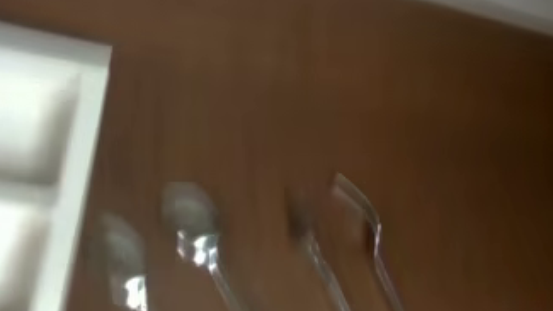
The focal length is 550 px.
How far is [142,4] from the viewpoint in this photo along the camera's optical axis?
0.516 meters

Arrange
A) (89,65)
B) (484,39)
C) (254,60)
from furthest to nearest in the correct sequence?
(484,39), (254,60), (89,65)

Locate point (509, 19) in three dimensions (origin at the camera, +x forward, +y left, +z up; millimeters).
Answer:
(651, -276, 161)

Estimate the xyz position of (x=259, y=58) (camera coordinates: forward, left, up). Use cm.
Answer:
(53.2, 1.6, 9.3)

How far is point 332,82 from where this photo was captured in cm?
54.7

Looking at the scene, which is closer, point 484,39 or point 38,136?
point 38,136

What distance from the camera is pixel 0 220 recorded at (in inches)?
15.87

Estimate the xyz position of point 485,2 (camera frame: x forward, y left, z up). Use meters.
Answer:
(0.635, -0.242, 0.177)

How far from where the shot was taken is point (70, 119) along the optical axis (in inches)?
16.85

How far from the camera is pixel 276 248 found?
1.538 ft

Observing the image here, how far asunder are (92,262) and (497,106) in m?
0.443

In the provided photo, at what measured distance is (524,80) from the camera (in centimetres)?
62.6

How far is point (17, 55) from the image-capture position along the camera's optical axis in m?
0.411

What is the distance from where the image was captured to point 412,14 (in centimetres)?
61.1

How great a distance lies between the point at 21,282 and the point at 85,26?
0.227 meters

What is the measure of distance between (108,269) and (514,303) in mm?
371

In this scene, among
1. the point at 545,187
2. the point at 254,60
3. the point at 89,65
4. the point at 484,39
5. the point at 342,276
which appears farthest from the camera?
the point at 484,39

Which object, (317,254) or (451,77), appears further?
(451,77)

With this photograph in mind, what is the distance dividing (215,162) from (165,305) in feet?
0.417

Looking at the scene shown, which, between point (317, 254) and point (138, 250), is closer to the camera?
point (138, 250)

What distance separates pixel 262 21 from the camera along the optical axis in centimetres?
54.9

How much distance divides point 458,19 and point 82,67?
1.382ft

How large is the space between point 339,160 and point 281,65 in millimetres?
109
